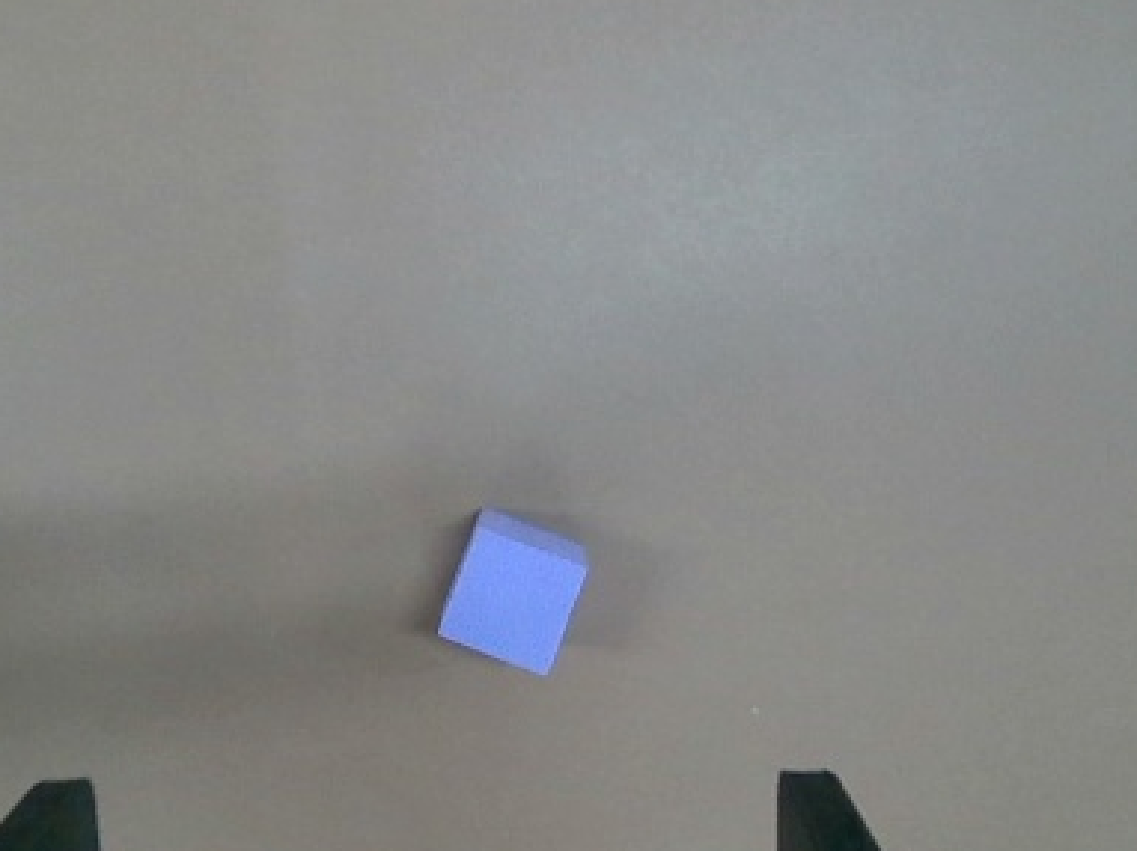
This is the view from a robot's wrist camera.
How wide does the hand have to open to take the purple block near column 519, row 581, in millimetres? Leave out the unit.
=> 59
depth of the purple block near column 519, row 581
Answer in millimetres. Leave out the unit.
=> 584
